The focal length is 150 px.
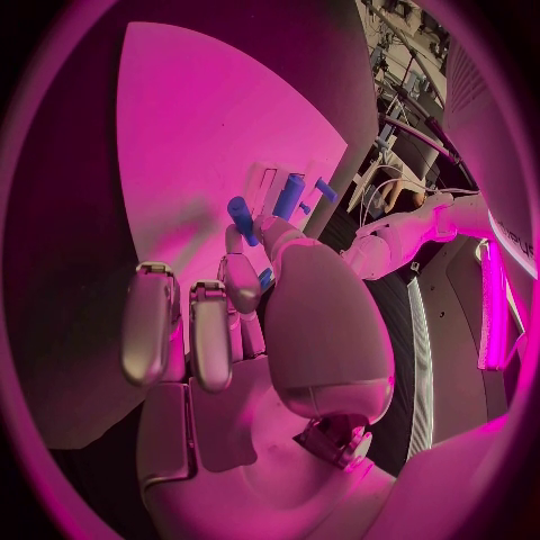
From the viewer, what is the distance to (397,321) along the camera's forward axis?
4.992ft

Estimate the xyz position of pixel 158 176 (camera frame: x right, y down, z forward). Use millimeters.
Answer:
(-67, -46, 73)

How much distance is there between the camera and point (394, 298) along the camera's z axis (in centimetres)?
174.3

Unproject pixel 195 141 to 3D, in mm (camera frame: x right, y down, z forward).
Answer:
(-46, -66, 78)

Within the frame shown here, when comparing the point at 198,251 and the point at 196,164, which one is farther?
the point at 198,251

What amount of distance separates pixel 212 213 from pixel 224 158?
0.043 m

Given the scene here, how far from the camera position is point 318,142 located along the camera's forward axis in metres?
0.186

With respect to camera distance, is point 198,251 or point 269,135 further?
point 198,251

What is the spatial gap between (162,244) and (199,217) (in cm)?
3.7

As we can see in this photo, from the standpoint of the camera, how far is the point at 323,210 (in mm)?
491

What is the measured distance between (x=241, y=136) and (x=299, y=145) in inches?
3.71

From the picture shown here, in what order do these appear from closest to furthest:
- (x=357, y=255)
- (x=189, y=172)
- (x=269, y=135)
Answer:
(x=189, y=172), (x=269, y=135), (x=357, y=255)

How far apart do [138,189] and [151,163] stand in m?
0.015

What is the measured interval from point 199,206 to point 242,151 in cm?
5.2

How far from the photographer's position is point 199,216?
0.400 ft

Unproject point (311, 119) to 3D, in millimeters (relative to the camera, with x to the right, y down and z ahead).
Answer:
(54, -143, 142)

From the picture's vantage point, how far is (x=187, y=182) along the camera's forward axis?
0.305 feet

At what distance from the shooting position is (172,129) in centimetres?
6.3

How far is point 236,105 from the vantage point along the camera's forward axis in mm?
80

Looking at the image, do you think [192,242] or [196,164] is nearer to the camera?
[196,164]

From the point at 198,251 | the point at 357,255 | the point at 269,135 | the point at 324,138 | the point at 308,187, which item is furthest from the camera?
the point at 357,255

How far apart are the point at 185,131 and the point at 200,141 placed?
0.013 metres

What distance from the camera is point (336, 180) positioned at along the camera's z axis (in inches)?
15.09
